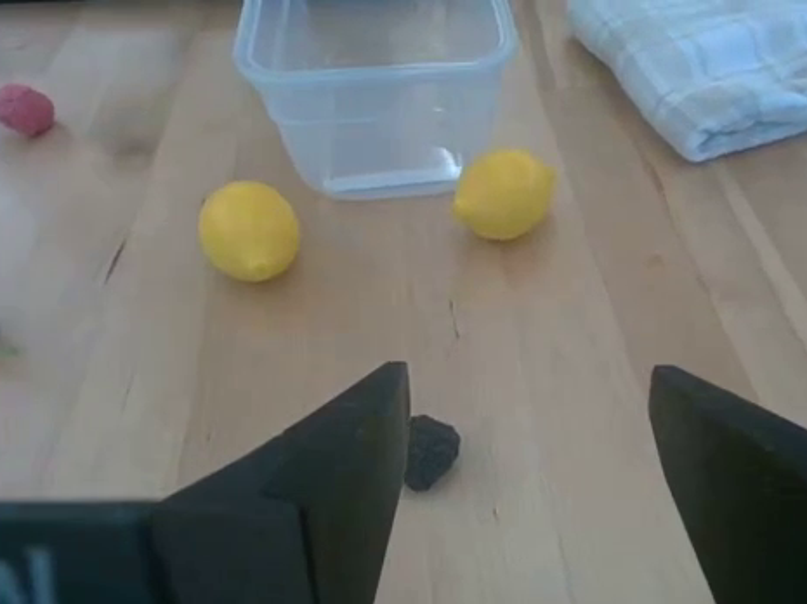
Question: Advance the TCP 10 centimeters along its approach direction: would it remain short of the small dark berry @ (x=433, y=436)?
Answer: No.

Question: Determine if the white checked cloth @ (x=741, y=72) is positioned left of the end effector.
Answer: No.

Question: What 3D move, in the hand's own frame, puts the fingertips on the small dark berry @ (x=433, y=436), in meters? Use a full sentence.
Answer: The TCP reaches the small dark berry @ (x=433, y=436) after a tool-frame translation of 0.027 meters left, 0.062 meters down and 0.086 meters forward.

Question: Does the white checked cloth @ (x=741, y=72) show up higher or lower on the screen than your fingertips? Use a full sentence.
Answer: The white checked cloth @ (x=741, y=72) is higher in the photo.

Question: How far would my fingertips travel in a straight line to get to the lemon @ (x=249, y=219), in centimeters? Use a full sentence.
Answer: Measured at the fingertips, my distance to the lemon @ (x=249, y=219) is 18.7 centimeters.

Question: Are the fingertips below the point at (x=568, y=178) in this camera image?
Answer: Yes.

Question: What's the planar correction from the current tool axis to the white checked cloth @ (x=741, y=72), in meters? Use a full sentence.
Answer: The in-plane displacement from the gripper axis to the white checked cloth @ (x=741, y=72) amounts to 0.140 meters right and 0.071 meters up.

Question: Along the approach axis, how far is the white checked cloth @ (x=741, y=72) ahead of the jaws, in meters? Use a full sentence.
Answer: Moving straight along its axis, the tool tip reaches the level of the white checked cloth @ (x=741, y=72) after 0.252 meters.

